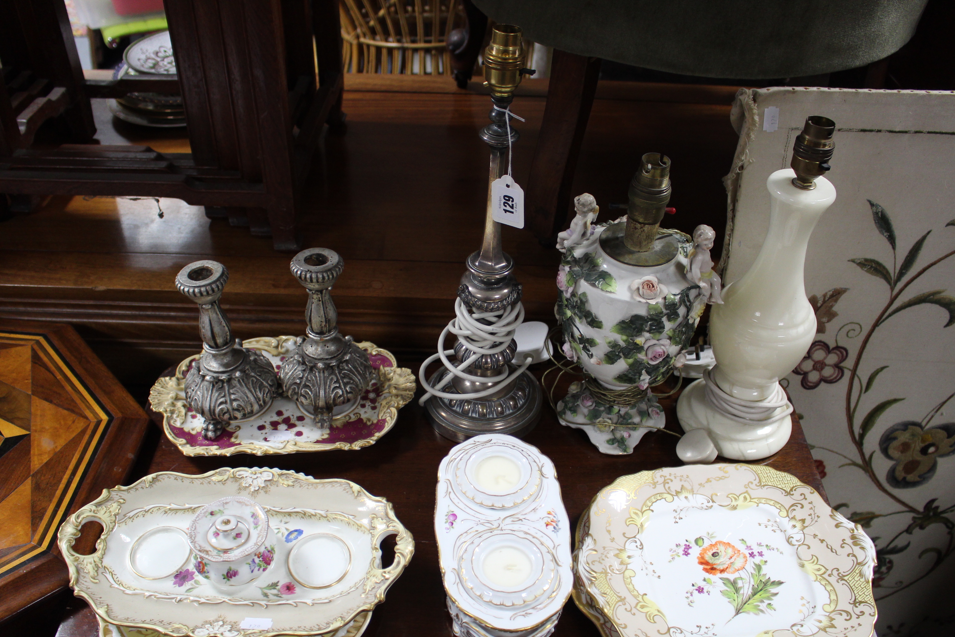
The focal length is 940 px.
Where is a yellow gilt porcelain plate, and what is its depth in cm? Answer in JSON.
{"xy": [723, 574], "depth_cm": 79.3}
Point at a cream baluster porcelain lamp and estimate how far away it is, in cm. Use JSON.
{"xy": [761, 320], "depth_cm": 81.7}
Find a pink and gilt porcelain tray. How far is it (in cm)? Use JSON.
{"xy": [285, 411], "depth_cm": 89.9}
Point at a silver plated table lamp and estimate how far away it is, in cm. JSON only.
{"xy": [487, 299], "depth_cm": 83.9}
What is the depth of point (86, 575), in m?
0.744
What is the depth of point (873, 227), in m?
0.904
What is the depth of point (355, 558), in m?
0.780
